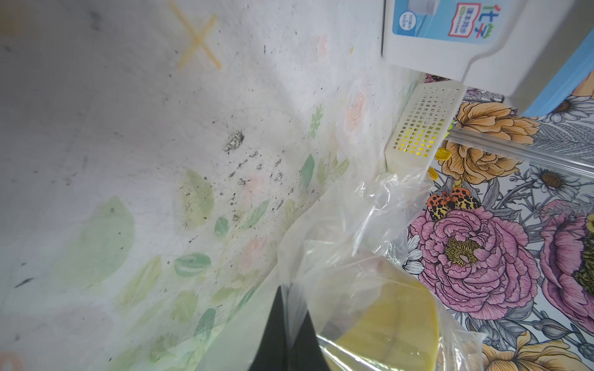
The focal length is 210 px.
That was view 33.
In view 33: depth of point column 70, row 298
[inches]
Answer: About 4.0in.
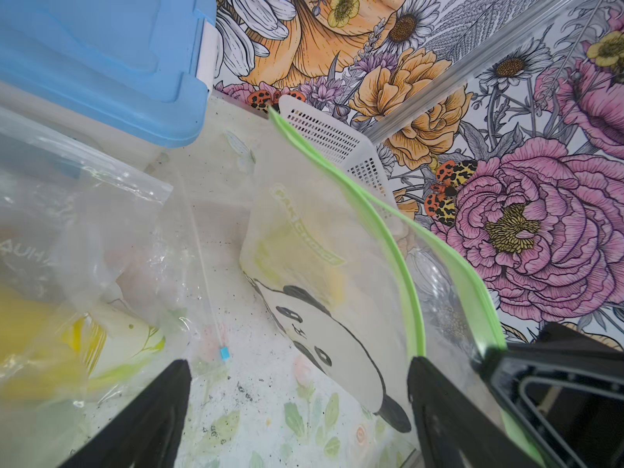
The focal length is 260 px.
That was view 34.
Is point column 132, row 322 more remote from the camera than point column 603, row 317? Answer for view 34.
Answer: No.
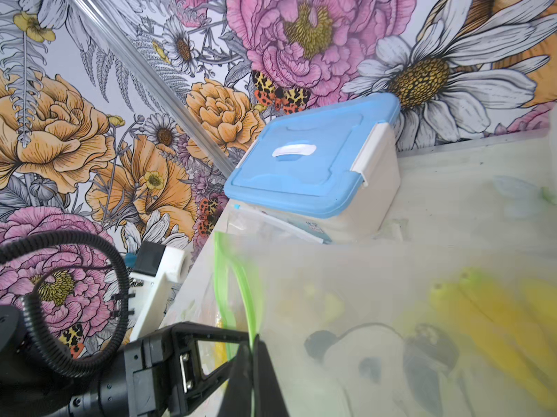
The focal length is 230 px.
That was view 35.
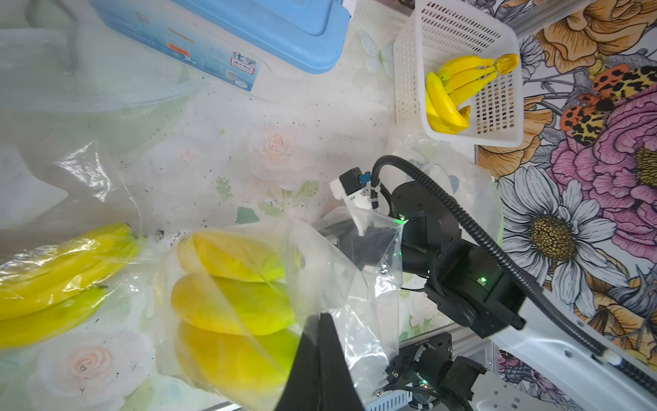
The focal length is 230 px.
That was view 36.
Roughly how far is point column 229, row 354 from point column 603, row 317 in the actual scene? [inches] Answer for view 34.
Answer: roughly 25.5in
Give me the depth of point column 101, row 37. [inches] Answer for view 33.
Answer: 3.0in.
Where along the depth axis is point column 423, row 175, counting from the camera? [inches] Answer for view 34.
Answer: It's roughly 28.4in from the lens.
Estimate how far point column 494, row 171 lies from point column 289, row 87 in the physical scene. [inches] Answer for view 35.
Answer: Around 16.8in.
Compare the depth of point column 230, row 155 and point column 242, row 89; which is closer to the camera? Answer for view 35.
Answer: Going with point column 242, row 89.
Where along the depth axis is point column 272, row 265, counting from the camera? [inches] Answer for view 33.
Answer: Approximately 10.6in.
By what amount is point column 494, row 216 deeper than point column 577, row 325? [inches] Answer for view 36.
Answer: My estimate is 18.2in.
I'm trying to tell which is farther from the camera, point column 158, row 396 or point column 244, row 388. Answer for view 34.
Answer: Point column 244, row 388 is further away.
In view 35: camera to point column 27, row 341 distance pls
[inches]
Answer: 5.6in, roughly.
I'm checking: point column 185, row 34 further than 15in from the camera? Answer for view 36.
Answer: No.
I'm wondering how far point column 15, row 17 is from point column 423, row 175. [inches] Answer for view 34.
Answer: Around 29.5in, point to point.
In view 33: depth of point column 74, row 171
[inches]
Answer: I'd estimate 3.4in.
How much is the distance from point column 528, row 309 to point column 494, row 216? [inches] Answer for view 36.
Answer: I'd say 21.3in.
